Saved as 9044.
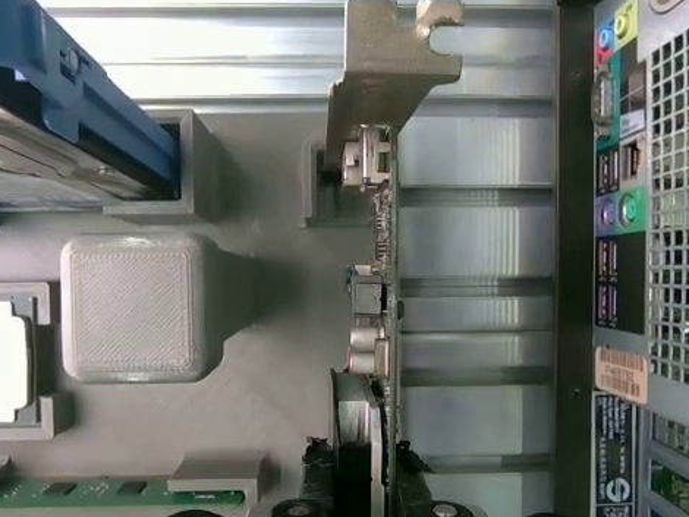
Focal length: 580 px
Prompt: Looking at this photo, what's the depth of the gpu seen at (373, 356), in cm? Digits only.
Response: 14.9

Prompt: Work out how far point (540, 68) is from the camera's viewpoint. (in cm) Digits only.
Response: 26.1

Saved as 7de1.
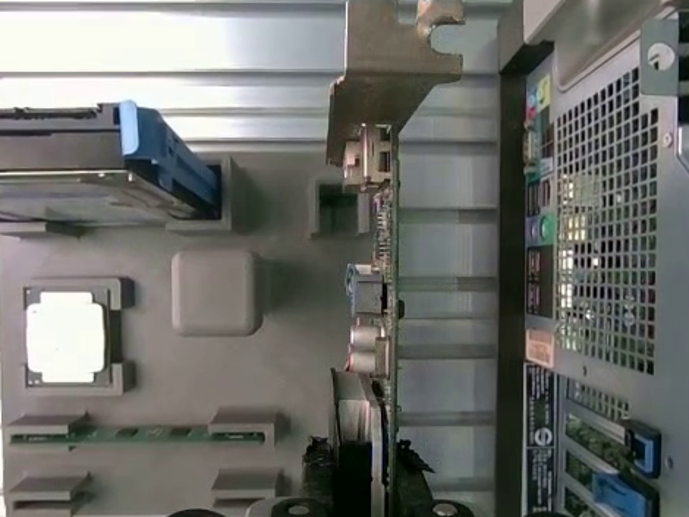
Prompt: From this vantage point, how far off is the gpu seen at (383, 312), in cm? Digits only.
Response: 14.9

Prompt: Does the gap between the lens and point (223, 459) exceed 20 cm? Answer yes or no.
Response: Yes.

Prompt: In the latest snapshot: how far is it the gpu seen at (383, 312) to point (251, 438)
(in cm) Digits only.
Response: 18.6

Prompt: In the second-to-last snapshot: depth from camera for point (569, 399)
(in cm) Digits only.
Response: 24.2

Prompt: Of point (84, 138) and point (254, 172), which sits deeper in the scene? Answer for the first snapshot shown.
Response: point (254, 172)

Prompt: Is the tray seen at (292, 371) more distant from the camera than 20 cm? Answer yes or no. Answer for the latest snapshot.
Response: Yes.

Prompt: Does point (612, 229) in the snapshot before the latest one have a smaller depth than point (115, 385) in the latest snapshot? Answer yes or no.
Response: Yes.

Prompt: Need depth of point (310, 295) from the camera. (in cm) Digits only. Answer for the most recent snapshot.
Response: 33.3

